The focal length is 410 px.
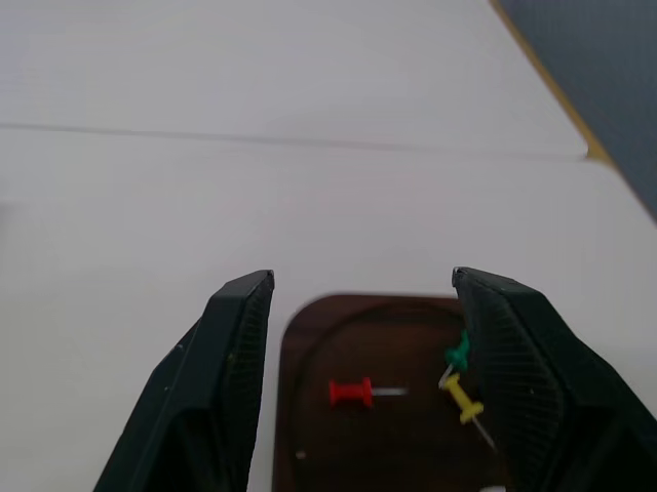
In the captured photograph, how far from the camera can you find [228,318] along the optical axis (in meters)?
0.071

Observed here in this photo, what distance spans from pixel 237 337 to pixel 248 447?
0.022 meters

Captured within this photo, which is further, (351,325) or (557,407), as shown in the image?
(351,325)

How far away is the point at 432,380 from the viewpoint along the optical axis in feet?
0.474

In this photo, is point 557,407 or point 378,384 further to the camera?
point 378,384

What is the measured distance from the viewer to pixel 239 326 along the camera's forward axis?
0.070m

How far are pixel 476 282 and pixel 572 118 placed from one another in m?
0.269

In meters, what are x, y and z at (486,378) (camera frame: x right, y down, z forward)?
(0.034, 0.028, 0.085)

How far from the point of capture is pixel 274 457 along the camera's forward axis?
0.128 meters

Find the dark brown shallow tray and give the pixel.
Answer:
(307, 409)

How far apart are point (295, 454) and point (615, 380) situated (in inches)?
3.81

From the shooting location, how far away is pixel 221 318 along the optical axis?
7.1 cm

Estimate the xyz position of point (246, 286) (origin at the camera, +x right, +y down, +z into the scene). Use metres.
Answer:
(-0.016, 0.008, 0.083)

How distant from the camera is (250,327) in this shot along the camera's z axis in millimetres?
76

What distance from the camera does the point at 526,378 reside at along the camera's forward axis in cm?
6.7

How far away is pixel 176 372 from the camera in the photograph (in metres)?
0.064

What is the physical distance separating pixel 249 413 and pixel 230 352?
0.016 m
